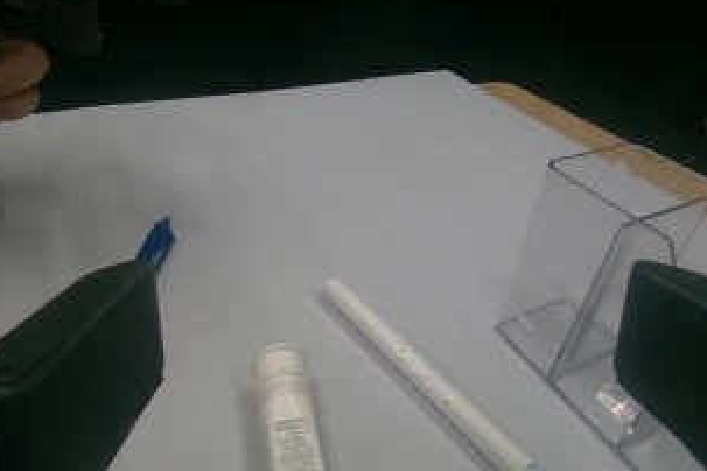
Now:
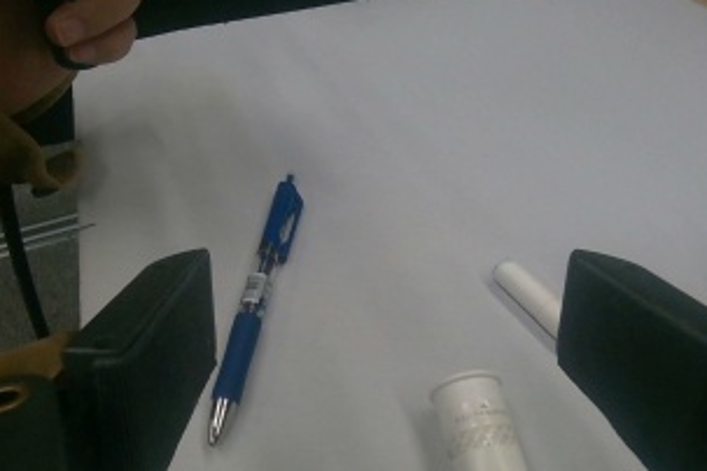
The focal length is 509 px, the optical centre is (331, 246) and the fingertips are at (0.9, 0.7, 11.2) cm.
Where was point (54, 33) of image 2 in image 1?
out of view
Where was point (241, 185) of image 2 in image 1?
[123, 225]
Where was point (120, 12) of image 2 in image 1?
[24, 81]
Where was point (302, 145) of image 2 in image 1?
[182, 198]
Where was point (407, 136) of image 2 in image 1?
[272, 193]
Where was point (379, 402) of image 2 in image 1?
[212, 382]
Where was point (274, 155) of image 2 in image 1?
[156, 204]
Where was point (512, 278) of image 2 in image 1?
[333, 290]
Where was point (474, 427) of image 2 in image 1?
[274, 383]
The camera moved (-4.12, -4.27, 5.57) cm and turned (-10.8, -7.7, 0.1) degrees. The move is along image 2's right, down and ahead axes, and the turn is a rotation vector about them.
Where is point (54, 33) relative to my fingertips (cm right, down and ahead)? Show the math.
Match in image 1: out of view, so can't triangulate
Estimated depth ~ 22.4 cm
Right of the camera ~ -12.3 cm
Down from the camera ~ -9.5 cm
From the fingertips = (right, down, depth) - fingertips = (-12.3, -9.5, 22.4) - (0.9, 0.7, 11.2) = (-13.2, -10.2, 11.2) cm
Would closing now pinch that exact spot? no
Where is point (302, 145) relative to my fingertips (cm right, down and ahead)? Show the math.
Match in image 1: (182, 198)
Lens distortion: small
Without the rotation = (182, 198) rotated by (10.8, 7.7, -0.1) degrees = (250, 101)
Shift in x = 250 - 302 = -52 px
Pixels from centre = 250 - 331 = -81 px
Depth = (focal length * move right - pixels from centre * move ahead) / shift = (509 * (-4.12) - (-81) * 5.57) / (-52) = (-2097.08 - (-451.17)) / (-52) = -1645.91 / (-52) = 31.7 cm
Right of the camera = (x - centre x) * depth / focal length = (302 - 331) * 31.7 / 509 = -1.8 cm
Down from the camera = (y - centre y) * depth / focal length = (145 - 246) * 31.7 / 509 = -6.3 cm
From the fingertips = (right, down, depth) - fingertips = (-1.8, -6.3, 31.7) - (0.9, 0.7, 11.2) = (-2.7, -7.0, 20.5) cm
Would closing now pinch that exact spot? no
